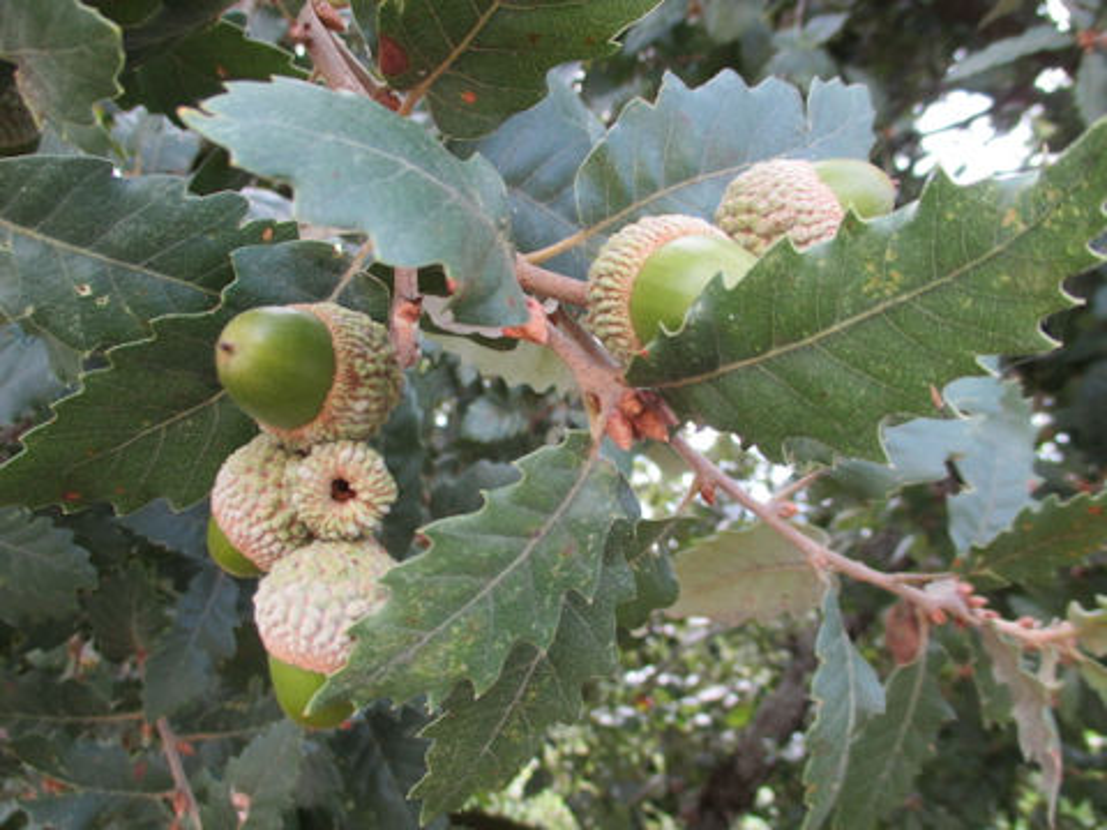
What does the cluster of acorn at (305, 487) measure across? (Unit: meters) 0.025
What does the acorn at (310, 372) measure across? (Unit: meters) 0.021
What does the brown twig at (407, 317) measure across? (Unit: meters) 0.004
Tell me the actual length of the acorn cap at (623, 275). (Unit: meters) 0.020
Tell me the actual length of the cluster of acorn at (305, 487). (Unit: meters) 0.059
